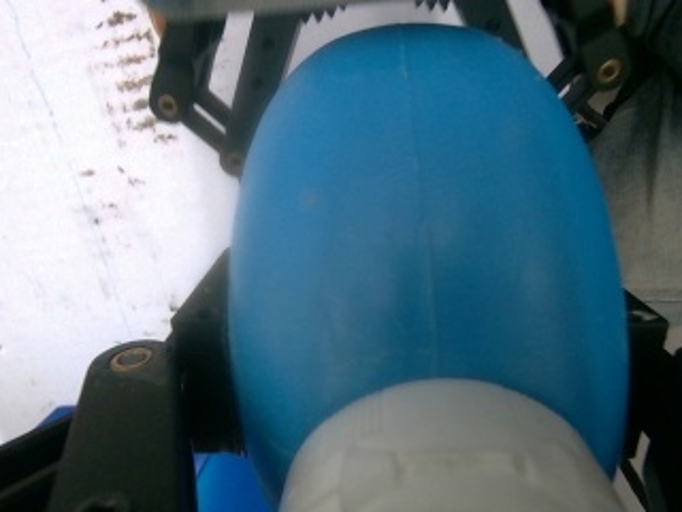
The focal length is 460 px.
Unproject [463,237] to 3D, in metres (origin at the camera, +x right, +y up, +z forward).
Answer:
(0.018, 0.003, 0.066)

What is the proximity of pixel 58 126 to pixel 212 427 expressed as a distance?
274 millimetres

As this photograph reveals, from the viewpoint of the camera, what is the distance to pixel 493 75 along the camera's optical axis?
7.2 cm

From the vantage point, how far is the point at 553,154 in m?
0.069

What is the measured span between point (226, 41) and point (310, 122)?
212mm

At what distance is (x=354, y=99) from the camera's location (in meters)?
0.072

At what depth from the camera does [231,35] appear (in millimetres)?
252

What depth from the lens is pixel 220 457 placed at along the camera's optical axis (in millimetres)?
299

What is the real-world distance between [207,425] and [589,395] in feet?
0.204

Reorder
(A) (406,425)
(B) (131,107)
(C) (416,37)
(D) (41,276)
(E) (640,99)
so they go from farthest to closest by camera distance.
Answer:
(E) (640,99), (D) (41,276), (B) (131,107), (C) (416,37), (A) (406,425)

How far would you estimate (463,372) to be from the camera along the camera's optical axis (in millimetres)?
64

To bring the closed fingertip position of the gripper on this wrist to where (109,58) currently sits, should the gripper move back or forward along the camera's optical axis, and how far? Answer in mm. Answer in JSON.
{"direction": "forward", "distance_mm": 152}

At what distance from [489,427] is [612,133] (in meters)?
0.444

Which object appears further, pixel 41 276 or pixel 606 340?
pixel 41 276

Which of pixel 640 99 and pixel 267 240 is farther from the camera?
pixel 640 99

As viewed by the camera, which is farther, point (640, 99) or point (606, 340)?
point (640, 99)

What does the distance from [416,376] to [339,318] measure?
1.3 centimetres

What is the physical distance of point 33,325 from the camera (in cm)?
34.7

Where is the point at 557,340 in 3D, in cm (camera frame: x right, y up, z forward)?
(3.1, -1.2, 6.5)

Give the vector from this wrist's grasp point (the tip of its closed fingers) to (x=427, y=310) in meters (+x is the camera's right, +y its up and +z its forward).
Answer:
(0.000, 0.000, -0.048)

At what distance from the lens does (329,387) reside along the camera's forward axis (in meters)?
0.066

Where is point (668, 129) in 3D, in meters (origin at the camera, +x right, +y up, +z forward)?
(0.273, 0.106, 0.376)

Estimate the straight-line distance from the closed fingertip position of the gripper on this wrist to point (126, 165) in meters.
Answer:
0.236

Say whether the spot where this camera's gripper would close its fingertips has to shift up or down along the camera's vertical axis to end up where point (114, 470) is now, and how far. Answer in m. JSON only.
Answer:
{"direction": "down", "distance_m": 0.017}

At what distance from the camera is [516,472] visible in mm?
48

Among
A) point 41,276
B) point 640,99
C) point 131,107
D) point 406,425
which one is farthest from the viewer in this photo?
point 640,99
